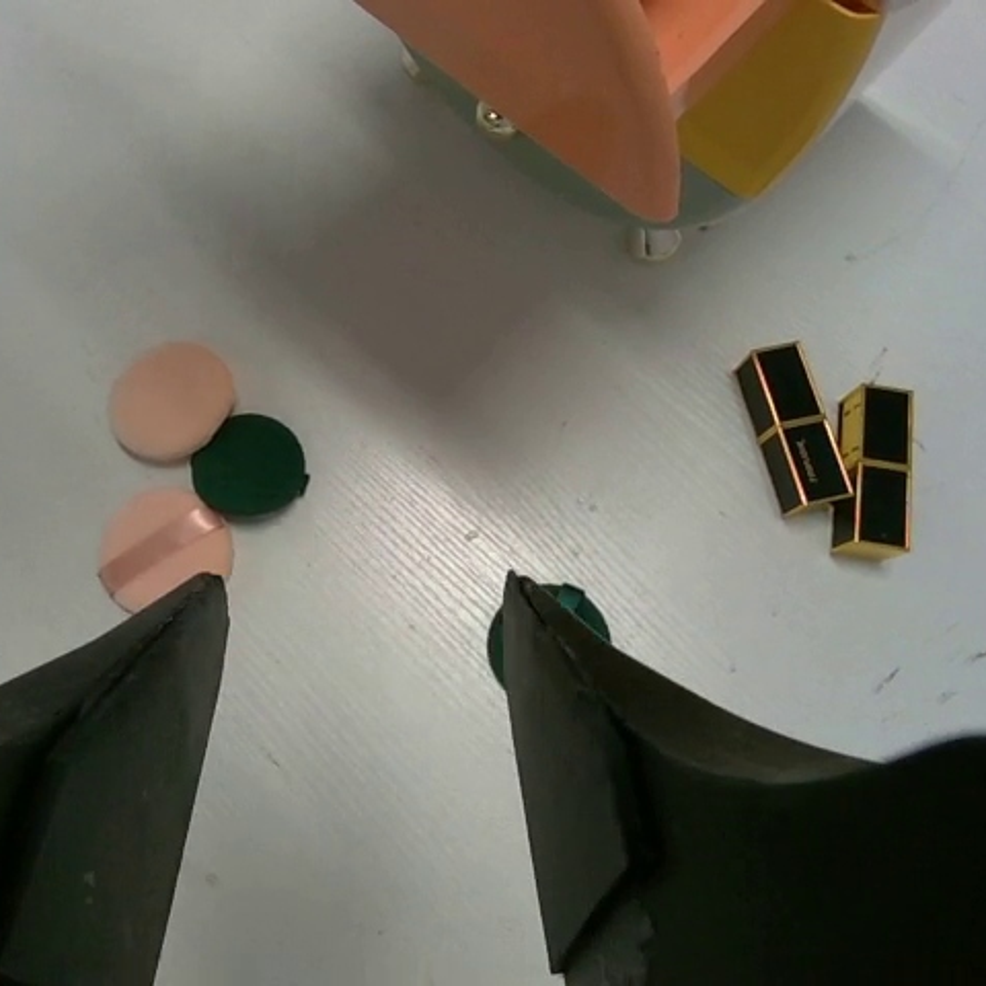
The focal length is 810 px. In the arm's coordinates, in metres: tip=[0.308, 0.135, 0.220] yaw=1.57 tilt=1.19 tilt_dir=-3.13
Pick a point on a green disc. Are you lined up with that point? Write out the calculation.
Green disc: at (247, 473)
Where the gripper would land, going straight down: (389, 686)
Error right in the picture ≈ -0.065 m
Error up in the picture ≈ 0.092 m
Picture right, in the arm's axes = (cos(yaw), sin(yaw)) = (cos(1.57), sin(1.57)) = (0.001, 1.000)
Picture up, in the arm's axes = (-sin(yaw), cos(yaw)) = (-1.000, 0.001)
Move = error right × picture right + error up × picture up = -0.065 × (0.001, 1.000) + 0.092 × (-1.000, 0.001) = (-0.092, -0.065) m
New position = tip + move = (0.308, 0.135) + (-0.092, -0.065) = (0.216, 0.070) m
Length of the move = √((-0.092)² + (-0.065)²) = 0.113 m
Lined up (within 0.02 m)? 0.113 ≥ 0.02, so no
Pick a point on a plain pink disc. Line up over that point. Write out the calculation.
Plain pink disc: at (175, 395)
Where the gripper would land, going straight down: (389, 686)
Error right in the picture ≈ -0.100 m
Error up in the picture ≈ 0.129 m
Picture right, in the arm's axes = (cos(yaw), sin(yaw)) = (cos(1.57), sin(1.57)) = (0.001, 1.000)
Picture up, in the arm's axes = (-sin(yaw), cos(yaw)) = (-1.000, 0.001)
Move = error right × picture right + error up × picture up = -0.100 × (0.001, 1.000) + 0.129 × (-1.000, 0.001) = (-0.129, -0.100) m
New position = tip + move = (0.308, 0.135) + (-0.129, -0.100) = (0.179, 0.035) m
Length of the move = √((-0.129)² + (-0.100)²) = 0.163 m
Lined up before moving (within 0.02 m)? 0.163 ≥ 0.02, so no
